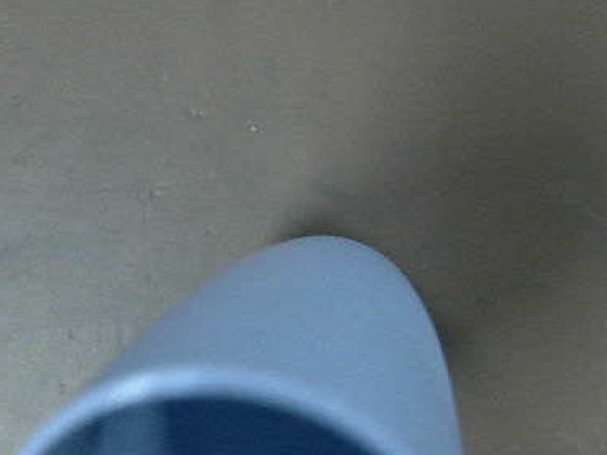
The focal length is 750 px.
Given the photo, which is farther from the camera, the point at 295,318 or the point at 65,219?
the point at 65,219

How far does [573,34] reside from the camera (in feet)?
0.635

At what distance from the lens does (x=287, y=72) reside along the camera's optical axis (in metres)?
0.203

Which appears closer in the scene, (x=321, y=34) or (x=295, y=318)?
(x=295, y=318)

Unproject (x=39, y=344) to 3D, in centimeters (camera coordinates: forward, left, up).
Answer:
(22.6, 7.6, -3.4)

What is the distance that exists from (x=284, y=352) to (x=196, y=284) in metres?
0.090

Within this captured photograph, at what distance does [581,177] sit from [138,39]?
125mm

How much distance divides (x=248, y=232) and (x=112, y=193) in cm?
3.9

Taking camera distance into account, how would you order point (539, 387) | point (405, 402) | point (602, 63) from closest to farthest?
point (405, 402)
point (602, 63)
point (539, 387)

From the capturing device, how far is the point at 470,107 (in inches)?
7.88

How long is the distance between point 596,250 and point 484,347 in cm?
4.2

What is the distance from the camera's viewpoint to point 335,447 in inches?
7.91

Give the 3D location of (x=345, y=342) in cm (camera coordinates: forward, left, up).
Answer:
(14.3, -0.8, -2.2)

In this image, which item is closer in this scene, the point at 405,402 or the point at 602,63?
the point at 405,402

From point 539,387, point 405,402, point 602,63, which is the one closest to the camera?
point 405,402

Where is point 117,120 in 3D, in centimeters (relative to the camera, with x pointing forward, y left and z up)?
(21.0, 5.0, 2.9)

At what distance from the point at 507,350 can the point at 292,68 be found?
100 mm

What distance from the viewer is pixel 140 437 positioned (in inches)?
6.95

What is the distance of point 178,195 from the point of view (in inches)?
8.38

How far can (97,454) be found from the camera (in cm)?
16.1

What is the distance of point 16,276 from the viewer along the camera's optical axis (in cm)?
22.2

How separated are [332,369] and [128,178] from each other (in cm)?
10.5

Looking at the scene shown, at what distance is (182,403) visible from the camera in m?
0.186
